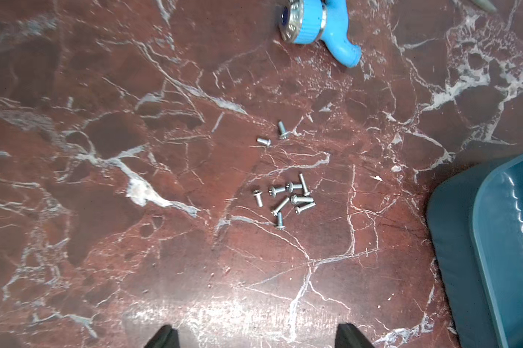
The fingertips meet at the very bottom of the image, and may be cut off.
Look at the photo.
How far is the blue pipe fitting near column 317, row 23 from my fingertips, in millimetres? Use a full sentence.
The gap between the jaw tips and the blue pipe fitting near column 317, row 23 is about 245 millimetres.
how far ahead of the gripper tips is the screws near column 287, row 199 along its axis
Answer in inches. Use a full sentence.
Along the gripper's pointing direction, the screws near column 287, row 199 lies ahead of the fingertips by 6.4 inches.
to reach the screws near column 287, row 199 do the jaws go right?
yes
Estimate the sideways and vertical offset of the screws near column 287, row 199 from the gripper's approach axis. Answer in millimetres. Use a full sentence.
In the tool frame, pointing the fingers straight at the screws near column 287, row 199 calls for a shift of 31 millimetres right and 31 millimetres down.
